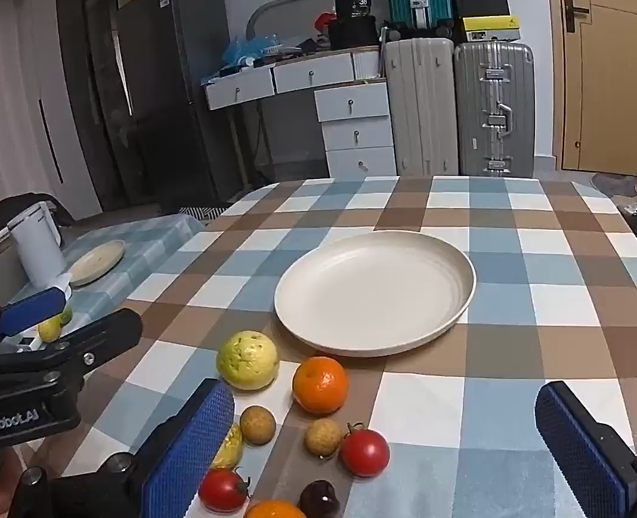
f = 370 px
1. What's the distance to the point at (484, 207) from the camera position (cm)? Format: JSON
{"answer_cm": 53.4}
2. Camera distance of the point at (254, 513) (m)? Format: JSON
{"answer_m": 0.184}
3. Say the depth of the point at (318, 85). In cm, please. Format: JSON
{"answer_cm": 179.7}
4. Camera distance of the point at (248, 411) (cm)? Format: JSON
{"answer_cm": 26.5}
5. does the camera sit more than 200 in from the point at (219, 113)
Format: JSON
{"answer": false}
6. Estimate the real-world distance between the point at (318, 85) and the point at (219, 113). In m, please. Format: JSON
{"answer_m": 0.912}
